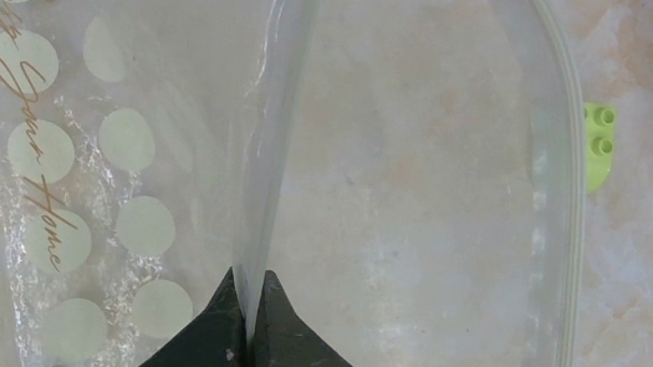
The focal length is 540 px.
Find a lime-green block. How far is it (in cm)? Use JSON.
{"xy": [598, 144], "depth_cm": 28.3}
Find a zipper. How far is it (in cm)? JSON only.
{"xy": [575, 224], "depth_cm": 30.6}
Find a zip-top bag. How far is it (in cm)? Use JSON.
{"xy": [413, 166], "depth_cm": 29.2}
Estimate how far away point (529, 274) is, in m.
0.301
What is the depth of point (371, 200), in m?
0.288
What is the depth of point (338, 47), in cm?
28.8
